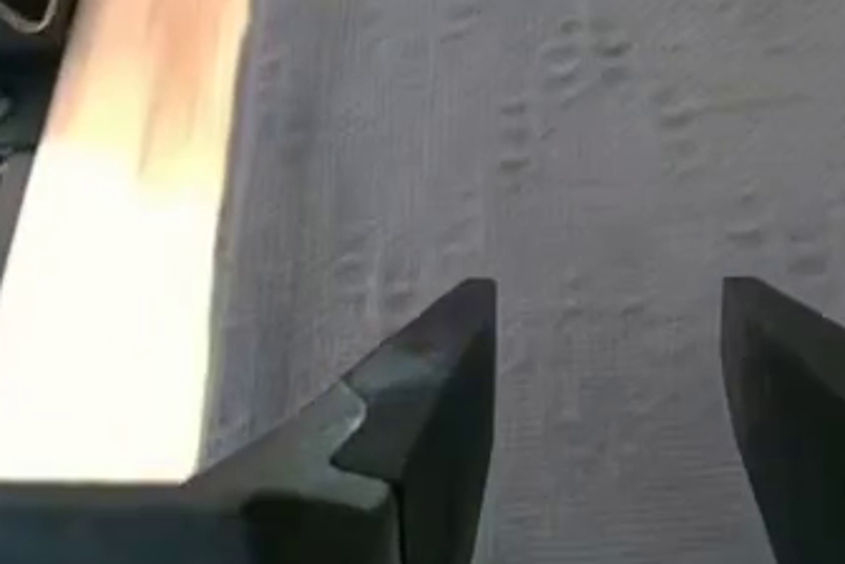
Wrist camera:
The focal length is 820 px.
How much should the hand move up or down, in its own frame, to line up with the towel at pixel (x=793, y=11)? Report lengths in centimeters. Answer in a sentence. The up/down offset of the towel at pixel (x=793, y=11) from the tool axis, in the tool frame, is 3.1 cm up.
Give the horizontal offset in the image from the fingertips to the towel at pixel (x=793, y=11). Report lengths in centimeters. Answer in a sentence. Laterally, the towel at pixel (x=793, y=11) lies away from the gripper tips by 4.2 cm right.
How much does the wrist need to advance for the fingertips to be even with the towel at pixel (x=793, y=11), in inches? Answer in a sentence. Projected onto the approach axis, the distance from the fingertips to the towel at pixel (x=793, y=11) comes to 3.0 in.
